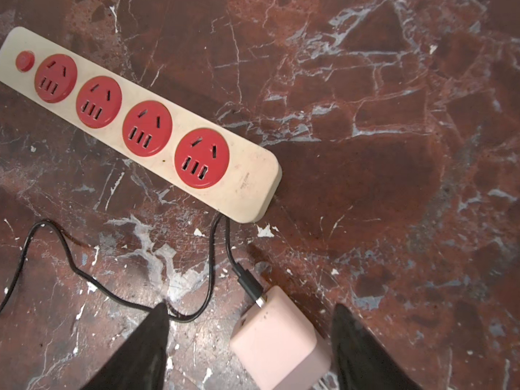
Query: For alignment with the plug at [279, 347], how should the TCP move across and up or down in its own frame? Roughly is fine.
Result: right by 0.02 metres; down by 0.06 metres
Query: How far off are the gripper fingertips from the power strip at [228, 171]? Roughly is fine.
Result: 0.08 metres
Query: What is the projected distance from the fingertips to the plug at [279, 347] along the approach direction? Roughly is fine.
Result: 0.02 metres
